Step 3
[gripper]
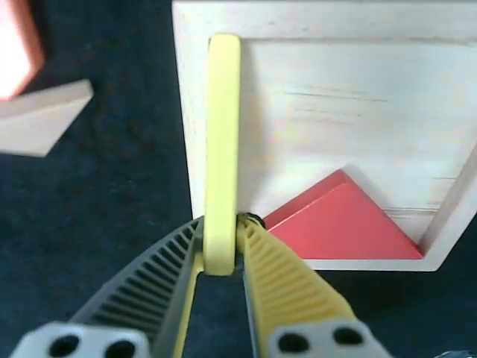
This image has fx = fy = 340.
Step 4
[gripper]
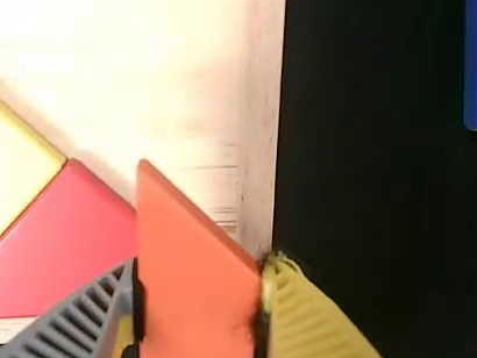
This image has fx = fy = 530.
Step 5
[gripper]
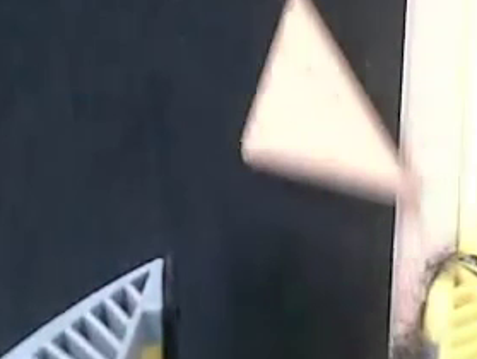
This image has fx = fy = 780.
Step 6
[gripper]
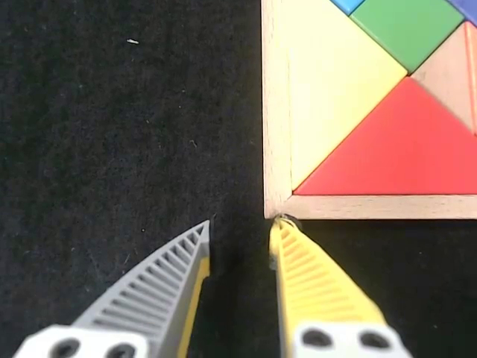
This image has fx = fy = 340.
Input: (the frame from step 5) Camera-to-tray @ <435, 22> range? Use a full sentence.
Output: The tray @ <435, 22> has a depth from the camera of 0.153 m.
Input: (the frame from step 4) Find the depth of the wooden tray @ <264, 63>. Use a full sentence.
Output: The depth of the wooden tray @ <264, 63> is 0.145 m.
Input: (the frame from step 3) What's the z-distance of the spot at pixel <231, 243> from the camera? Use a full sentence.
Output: The spot at pixel <231, 243> lies at roughly 0.115 m from the camera.
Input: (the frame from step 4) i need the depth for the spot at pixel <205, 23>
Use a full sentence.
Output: Relative to the camera, the spot at pixel <205, 23> sits at a depth of 0.140 m.
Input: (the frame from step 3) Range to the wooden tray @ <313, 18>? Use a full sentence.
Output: The wooden tray @ <313, 18> has a depth from the camera of 0.088 m.
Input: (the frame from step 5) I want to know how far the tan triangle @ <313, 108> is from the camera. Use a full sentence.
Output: The depth at the tan triangle @ <313, 108> is 0.154 m.
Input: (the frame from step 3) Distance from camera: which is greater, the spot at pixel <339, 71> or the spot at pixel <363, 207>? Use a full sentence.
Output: For the spot at pixel <339, 71> versus the spot at pixel <363, 207>, the deeper object is the spot at pixel <363, 207>.
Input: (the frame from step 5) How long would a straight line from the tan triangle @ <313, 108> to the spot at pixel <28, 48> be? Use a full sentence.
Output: The distance separating the tan triangle @ <313, 108> and the spot at pixel <28, 48> is roughly 0.061 m.
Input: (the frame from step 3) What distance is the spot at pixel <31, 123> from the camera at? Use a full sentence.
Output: Looking through the camera, the spot at pixel <31, 123> is about 0.106 m away.
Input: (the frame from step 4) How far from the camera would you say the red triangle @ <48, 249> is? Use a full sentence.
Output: The depth of the red triangle @ <48, 249> is 0.149 m.
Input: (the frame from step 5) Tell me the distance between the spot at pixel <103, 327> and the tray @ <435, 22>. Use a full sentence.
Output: The 3D distance between the spot at pixel <103, 327> and the tray @ <435, 22> comes to 0.088 m.
